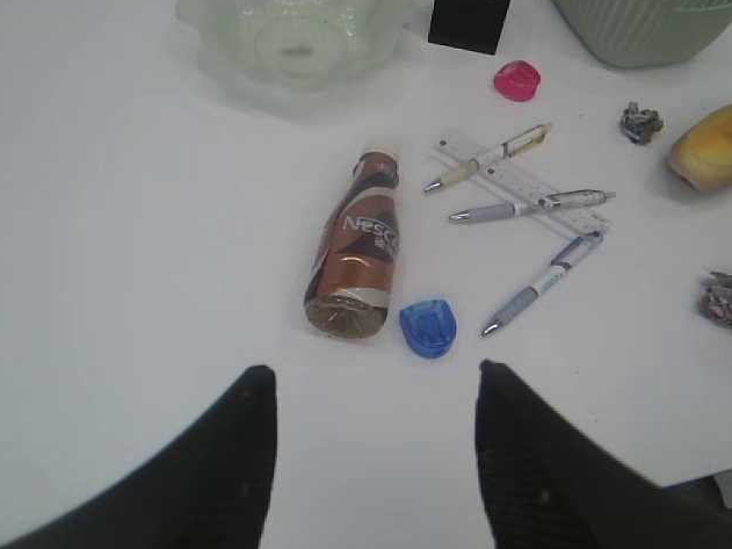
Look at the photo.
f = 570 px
Depth estimate for point 182,495, please. -> around 0.074 metres
distance camera point 708,341 -> around 0.433 metres
which one is more distant point 480,81 or the bottle @ 360,257 -> point 480,81
Check whether the distance from the camera to point 339,172 exceeds 0.6 metres. -> no
What's the depth of point 701,150 in this frame? -> around 0.466 metres
Tell me the distance from the viewpoint to point 203,132. -> around 0.506 metres
Range to point 398,152? -> around 0.472 metres
